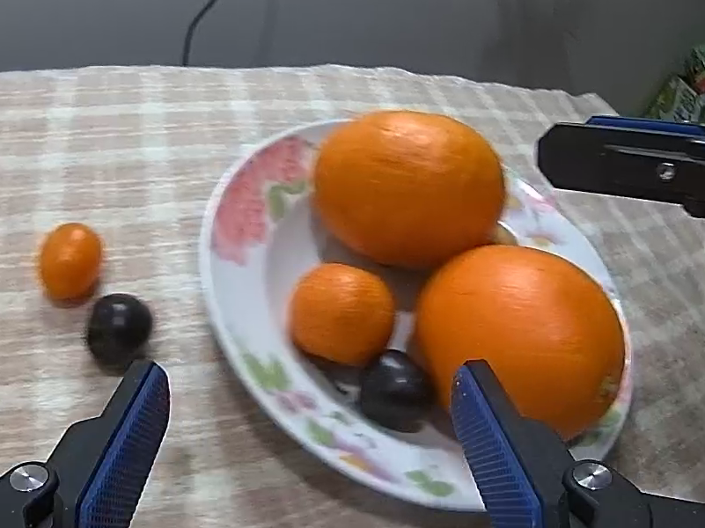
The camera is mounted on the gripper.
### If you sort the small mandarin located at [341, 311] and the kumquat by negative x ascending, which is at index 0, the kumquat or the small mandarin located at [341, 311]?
The small mandarin.

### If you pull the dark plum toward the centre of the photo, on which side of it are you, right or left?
Right.

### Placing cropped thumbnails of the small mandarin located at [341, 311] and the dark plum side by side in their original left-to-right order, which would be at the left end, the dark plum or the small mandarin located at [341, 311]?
The dark plum.

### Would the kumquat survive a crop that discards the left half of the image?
No.

